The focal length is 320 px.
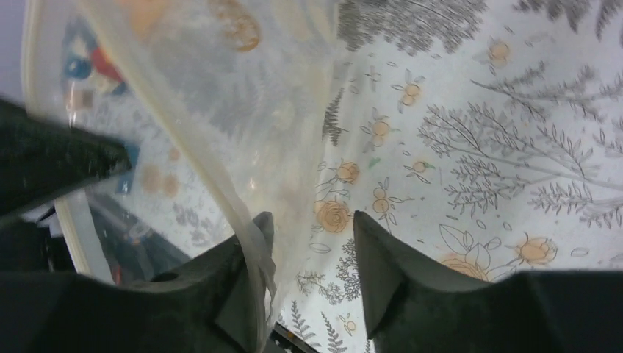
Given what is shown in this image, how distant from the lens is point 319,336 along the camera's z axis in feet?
0.899

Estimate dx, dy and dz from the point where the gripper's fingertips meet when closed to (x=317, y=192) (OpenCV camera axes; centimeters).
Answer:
(0.3, -0.8, 12.9)

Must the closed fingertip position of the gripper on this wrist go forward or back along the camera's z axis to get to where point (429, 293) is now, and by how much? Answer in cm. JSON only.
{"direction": "back", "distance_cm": 9.5}

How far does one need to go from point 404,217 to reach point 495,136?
8.4 centimetres

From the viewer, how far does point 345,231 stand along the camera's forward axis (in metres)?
0.265

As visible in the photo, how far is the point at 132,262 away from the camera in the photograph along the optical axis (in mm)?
394

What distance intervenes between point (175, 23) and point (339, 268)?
0.313m

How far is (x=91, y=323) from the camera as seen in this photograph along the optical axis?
0.036m

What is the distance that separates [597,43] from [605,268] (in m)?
0.133

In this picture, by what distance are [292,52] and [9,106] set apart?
0.672 feet

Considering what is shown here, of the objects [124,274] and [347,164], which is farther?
[124,274]

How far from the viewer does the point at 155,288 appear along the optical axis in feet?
0.198

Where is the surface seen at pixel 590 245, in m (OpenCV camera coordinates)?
(0.164, 0.039, 0.187)

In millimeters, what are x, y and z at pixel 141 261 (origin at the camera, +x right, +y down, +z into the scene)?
(-213, 100, 389)

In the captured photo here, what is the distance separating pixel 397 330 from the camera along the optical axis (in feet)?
0.237

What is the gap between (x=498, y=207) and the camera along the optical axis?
0.692 feet

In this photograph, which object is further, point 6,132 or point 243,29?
point 243,29

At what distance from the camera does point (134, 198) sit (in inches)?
16.16

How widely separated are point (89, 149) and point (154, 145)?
0.263 m

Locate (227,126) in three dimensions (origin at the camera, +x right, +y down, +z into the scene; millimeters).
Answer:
(-88, -54, 320)

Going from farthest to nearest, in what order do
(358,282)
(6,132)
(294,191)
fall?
(294,191) > (358,282) > (6,132)

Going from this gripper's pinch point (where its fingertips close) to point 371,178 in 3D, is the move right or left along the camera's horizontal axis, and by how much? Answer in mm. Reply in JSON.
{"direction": "right", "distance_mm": 46}

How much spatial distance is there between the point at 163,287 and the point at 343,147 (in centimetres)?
21.8

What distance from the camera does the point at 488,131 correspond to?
0.706 ft

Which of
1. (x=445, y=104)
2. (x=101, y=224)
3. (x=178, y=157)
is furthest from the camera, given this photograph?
(x=101, y=224)

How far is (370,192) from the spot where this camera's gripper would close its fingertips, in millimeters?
115

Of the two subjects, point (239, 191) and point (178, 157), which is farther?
point (178, 157)
